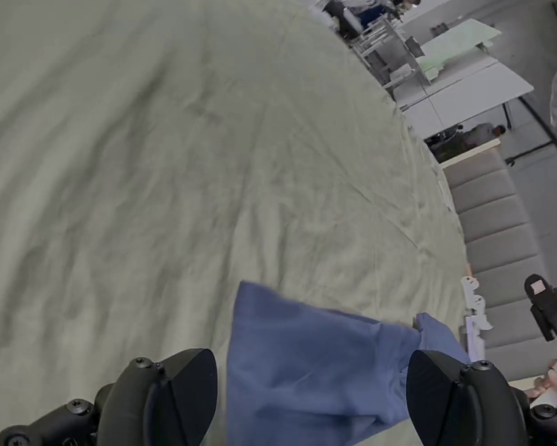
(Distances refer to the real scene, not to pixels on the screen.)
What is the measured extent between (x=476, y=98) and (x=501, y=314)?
2.769m

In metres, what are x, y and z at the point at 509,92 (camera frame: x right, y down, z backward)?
(2.444, -1.509, -1.773)

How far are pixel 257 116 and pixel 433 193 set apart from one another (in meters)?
0.788

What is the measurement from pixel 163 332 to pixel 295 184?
0.620ft

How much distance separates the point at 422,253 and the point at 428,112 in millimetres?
3161

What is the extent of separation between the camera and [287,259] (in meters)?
0.221

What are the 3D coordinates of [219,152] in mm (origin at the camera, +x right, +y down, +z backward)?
(-51, -60, -212)

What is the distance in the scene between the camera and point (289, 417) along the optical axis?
16.1cm

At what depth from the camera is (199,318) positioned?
0.151m

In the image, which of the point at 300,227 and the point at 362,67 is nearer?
the point at 300,227

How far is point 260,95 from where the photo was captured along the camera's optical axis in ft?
0.937

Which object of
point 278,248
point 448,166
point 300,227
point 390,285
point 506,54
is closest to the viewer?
point 278,248

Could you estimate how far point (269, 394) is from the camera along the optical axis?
160mm

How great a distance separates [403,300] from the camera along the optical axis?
1.158 ft

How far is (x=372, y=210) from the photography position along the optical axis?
1.238 ft

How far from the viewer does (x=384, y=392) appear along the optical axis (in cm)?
23.0

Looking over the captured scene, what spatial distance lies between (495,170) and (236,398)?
1.414 metres

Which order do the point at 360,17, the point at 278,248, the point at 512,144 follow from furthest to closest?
the point at 512,144 > the point at 360,17 > the point at 278,248

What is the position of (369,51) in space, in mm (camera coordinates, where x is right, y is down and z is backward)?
(1352, -2784, -3342)

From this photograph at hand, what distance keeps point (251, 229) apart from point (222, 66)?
0.197 meters

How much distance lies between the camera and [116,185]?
144mm

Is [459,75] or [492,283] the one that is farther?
[459,75]

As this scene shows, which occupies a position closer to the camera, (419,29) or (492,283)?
(492,283)
